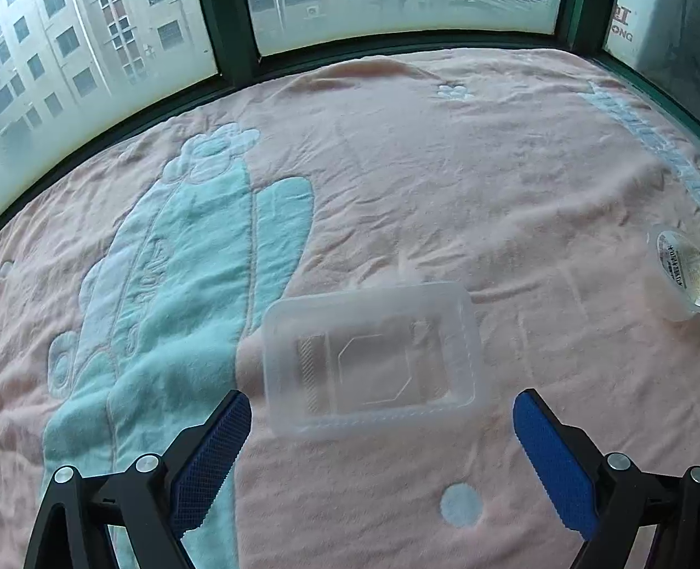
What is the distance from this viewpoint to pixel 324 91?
32.5 cm

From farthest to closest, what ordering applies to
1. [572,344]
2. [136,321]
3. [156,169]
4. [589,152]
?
[156,169], [589,152], [136,321], [572,344]

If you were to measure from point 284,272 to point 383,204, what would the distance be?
0.256 ft

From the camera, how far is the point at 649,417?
119mm

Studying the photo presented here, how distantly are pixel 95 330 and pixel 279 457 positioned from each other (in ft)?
0.555

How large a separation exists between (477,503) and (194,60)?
525mm

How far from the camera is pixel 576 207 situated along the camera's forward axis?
0.202m

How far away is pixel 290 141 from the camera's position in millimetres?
274

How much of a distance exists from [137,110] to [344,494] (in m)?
0.504

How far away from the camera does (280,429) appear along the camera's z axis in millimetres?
147

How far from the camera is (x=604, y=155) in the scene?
23.6 cm

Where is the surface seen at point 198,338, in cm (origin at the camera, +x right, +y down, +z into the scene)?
(-8.6, 2.9, 17.5)

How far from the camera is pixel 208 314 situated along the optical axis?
187 millimetres

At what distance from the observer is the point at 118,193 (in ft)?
0.905

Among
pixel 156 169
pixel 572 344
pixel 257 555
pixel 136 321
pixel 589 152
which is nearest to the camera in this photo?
pixel 257 555

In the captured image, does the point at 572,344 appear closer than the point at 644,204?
Yes

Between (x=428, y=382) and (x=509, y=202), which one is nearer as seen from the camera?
(x=428, y=382)

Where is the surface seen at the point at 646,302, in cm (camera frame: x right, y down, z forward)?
(19.0, 0.9, 15.5)

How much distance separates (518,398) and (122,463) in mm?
204

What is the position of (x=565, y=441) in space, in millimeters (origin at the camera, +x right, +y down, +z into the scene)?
(57, 42, 69)

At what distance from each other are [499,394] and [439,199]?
0.433 feet

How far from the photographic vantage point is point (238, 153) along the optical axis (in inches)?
10.84

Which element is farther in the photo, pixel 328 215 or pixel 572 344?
pixel 328 215
